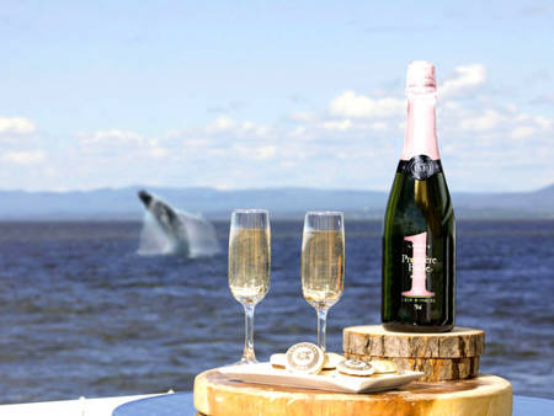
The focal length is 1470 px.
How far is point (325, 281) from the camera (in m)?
1.708
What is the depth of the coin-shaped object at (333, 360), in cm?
164.3
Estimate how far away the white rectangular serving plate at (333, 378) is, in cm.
160.3
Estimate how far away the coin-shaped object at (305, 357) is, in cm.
162.1
